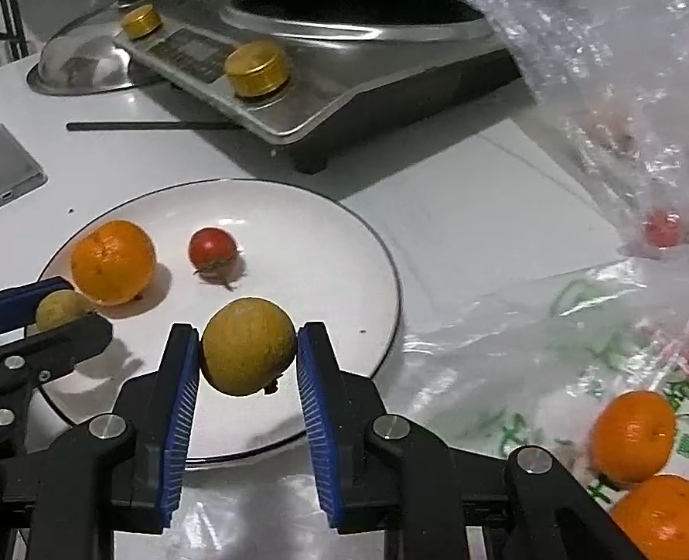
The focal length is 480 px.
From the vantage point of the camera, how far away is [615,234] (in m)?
0.303

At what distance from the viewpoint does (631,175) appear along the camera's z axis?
29.3cm

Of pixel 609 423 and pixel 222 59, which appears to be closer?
pixel 609 423

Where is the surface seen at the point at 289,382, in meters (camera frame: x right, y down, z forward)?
(-0.023, 0.045, 0.205)

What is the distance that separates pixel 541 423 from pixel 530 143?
0.273m

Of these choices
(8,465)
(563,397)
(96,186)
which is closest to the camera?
(8,465)

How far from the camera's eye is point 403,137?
1.268 feet

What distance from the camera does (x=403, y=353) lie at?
221 millimetres

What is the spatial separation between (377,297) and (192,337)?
120 mm

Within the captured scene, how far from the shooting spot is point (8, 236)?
27.5 cm

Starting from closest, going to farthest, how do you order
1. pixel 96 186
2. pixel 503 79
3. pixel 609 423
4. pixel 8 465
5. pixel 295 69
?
1. pixel 8 465
2. pixel 609 423
3. pixel 295 69
4. pixel 96 186
5. pixel 503 79

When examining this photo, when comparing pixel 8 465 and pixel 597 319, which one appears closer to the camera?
pixel 8 465

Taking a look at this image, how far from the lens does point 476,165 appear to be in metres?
0.359

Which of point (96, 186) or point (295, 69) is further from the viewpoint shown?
point (96, 186)

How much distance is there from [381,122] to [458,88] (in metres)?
0.096

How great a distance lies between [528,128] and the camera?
0.412m

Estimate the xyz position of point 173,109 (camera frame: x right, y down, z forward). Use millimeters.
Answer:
(-164, -166, 422)

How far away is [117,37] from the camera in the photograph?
42.0 centimetres

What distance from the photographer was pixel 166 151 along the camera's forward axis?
36.1cm

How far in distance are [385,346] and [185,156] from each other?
0.252 m

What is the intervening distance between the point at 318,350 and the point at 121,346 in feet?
0.470

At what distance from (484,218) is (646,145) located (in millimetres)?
131

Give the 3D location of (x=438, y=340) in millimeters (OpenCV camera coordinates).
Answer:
(46, 30, 226)
